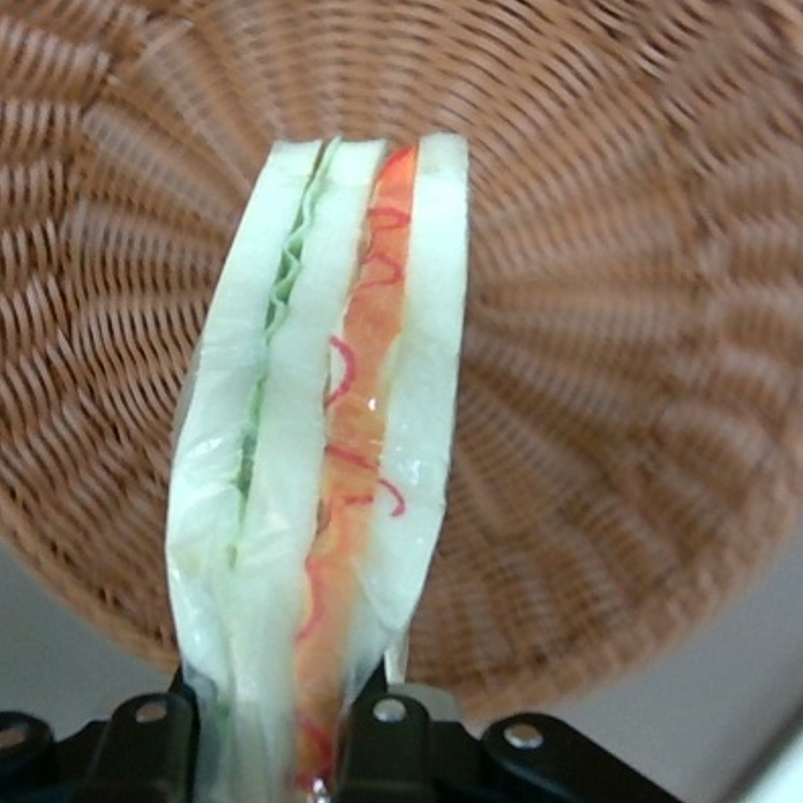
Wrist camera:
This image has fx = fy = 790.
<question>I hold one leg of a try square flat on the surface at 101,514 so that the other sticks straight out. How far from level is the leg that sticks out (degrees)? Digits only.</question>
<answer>33</answer>
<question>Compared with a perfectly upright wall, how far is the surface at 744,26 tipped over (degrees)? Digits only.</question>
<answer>26</answer>
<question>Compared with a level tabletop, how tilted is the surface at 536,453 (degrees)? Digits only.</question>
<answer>2</answer>
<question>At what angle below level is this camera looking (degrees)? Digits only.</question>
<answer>73</answer>
